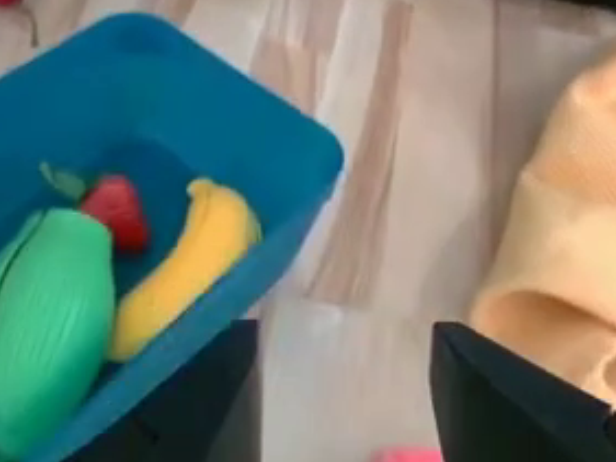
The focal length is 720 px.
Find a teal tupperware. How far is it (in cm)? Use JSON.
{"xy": [128, 104], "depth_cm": 34.5}
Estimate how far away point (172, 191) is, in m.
0.34
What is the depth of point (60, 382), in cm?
23.1
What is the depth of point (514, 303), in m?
0.30
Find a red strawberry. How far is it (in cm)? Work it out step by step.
Position in the image: (112, 200)
Endpoints: (94, 186), (148, 243)
Apparent span = √((148 − 94)² + (243 − 186)²) = 79 px
Physical span ≈ 3.3 cm
Depth = focal length × physical span ÷ apparent span = 720 × 3.3 ÷ 79 = 30.1 cm
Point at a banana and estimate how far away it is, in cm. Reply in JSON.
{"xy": [220, 233], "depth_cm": 29.2}
